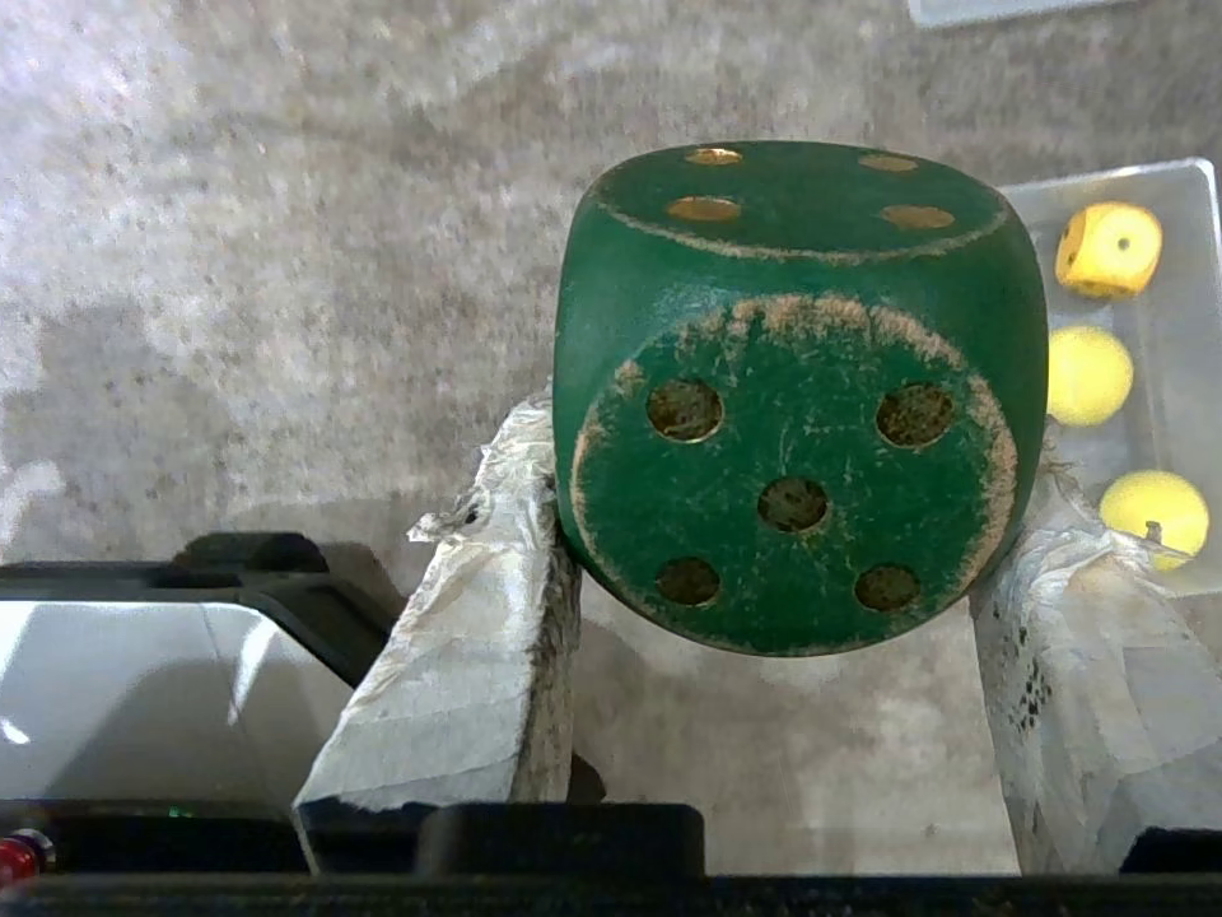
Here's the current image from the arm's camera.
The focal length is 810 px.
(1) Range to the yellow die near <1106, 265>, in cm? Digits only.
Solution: 52.2
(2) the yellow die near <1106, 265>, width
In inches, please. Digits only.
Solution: 2.4
